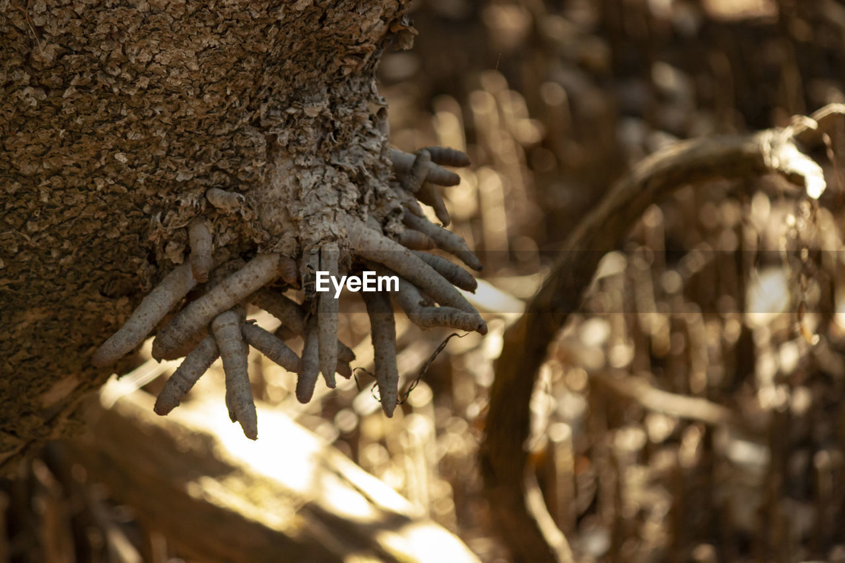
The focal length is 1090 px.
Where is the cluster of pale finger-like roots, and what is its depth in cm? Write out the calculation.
Pixel: (315, 313)
Opposite edges: (96, 364), (464, 241)
Span in pixels = sqrt((464 - 96)^2 + (364 - 241)^2) = 388 px
Actual span ≈ 19.1 cm
Depth = focal length * actual span / span in pixels = 1090 * 19.1 / 388 = 53.7 cm
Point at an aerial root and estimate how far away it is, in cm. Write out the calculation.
Pixel: (327, 317)
Opposite edges: (329, 243), (329, 386)
Span in pixels = 386 - 243 = 143 px
Actual span ≈ 6.8 cm
Depth = focal length * actual span / span in pixels = 1090 * 6.8 / 143 = 51.8 cm
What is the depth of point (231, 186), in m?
0.54
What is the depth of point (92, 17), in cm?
49.3
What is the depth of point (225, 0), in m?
0.50
